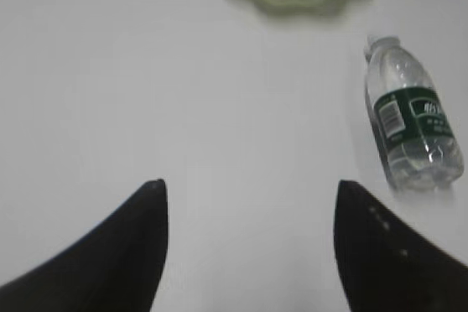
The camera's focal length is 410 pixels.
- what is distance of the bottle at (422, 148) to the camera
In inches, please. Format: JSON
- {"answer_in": 13.5}
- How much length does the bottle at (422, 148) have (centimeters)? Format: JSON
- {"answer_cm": 15.9}
